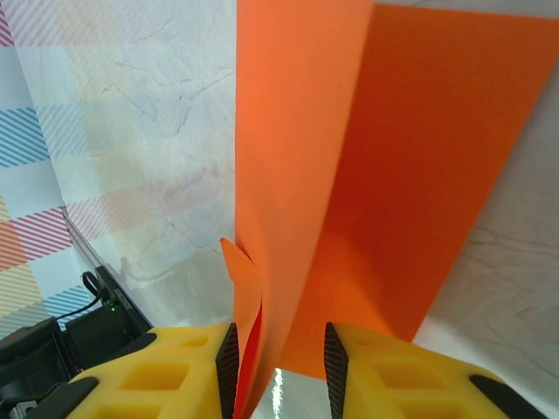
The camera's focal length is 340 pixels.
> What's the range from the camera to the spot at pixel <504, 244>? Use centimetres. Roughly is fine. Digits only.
8
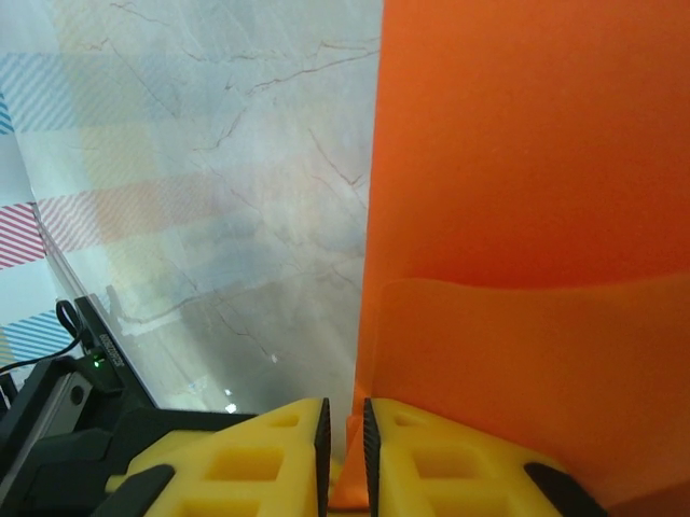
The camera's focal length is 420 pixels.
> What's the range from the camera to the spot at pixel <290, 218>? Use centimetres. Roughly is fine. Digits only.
11
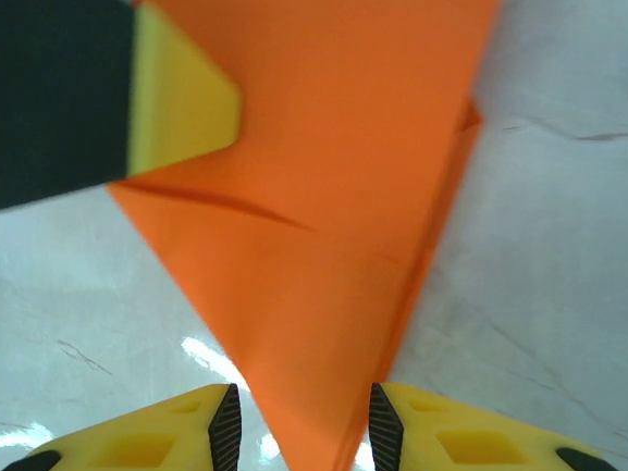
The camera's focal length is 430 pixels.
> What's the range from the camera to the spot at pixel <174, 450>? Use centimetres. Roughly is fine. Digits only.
6
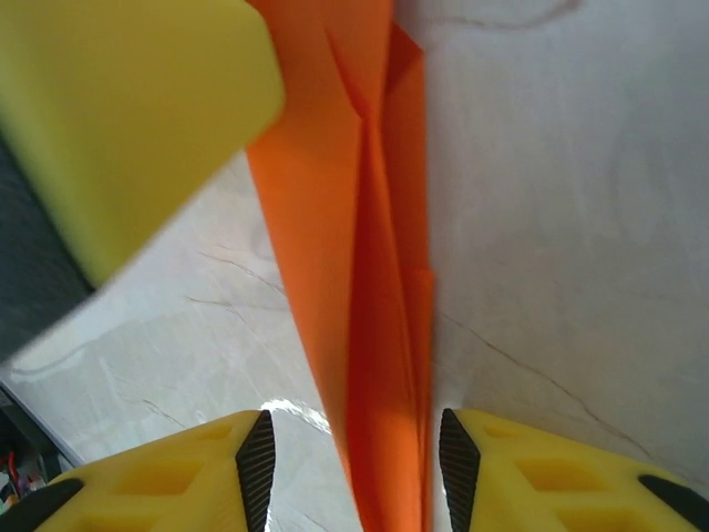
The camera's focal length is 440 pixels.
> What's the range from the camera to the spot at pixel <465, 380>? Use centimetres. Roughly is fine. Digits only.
9
